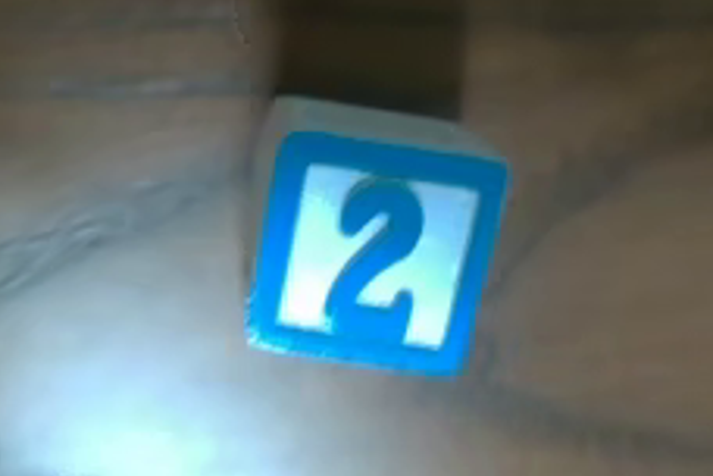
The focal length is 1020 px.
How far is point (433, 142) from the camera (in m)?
0.133
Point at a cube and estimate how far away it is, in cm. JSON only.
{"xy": [379, 180], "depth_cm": 12.8}
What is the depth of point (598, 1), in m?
0.152
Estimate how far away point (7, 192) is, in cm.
15.9
